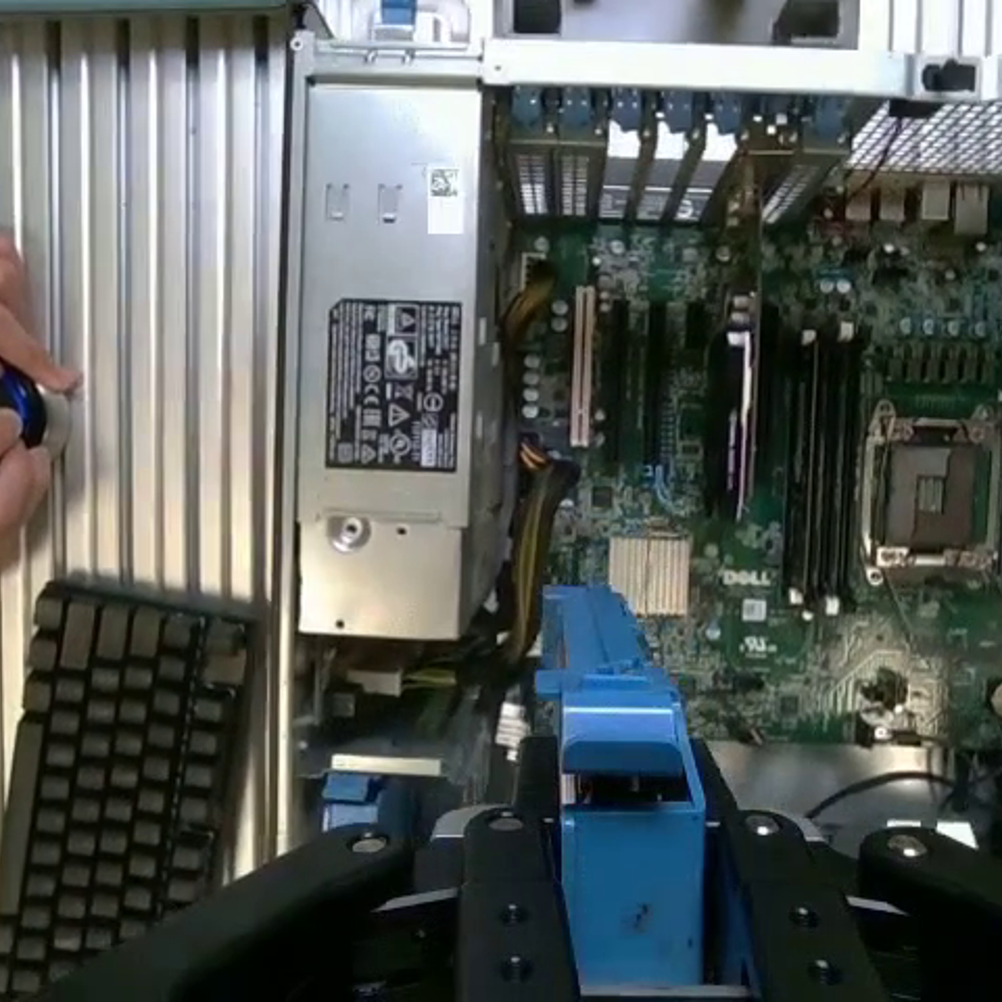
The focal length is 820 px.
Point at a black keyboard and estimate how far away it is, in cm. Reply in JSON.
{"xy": [115, 792], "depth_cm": 46.5}
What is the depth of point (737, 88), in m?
0.300
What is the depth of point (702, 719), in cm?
46.7
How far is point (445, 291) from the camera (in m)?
0.309
